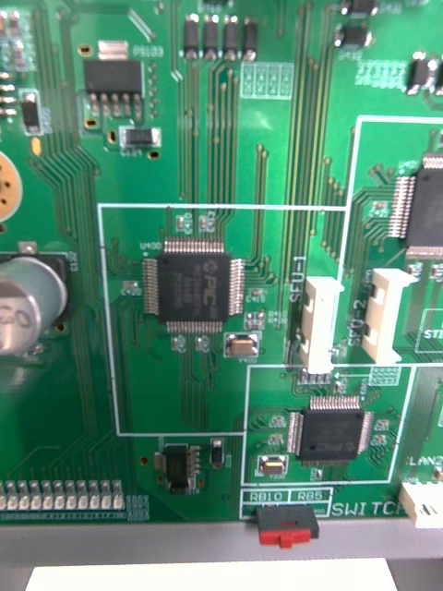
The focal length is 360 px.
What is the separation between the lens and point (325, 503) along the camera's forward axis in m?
0.065

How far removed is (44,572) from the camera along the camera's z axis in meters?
0.264

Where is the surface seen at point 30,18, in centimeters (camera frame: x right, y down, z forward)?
(-2.1, -3.1, 4.0)

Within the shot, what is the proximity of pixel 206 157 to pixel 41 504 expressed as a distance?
0.209ft

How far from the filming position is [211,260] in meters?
0.049

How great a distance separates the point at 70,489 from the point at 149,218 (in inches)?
1.92

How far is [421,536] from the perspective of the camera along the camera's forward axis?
6.9 cm

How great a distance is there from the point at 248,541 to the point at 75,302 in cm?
5.5

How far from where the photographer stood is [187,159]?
0.045 m

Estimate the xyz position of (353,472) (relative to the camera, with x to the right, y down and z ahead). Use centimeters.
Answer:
(2.4, 3.1, 6.3)

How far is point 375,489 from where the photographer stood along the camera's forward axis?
0.212ft

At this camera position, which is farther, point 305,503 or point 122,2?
point 305,503

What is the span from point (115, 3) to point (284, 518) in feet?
0.255

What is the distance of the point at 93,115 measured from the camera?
4.3 centimetres

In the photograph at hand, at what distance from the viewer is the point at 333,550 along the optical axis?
0.070 meters

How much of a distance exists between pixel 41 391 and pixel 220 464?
0.102ft

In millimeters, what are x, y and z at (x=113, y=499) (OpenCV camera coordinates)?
(-18, 36, 63)

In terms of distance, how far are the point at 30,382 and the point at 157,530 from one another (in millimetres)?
36

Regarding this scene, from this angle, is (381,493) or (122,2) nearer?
(122,2)

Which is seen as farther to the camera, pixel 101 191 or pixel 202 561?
pixel 202 561

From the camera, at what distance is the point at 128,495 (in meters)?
0.063
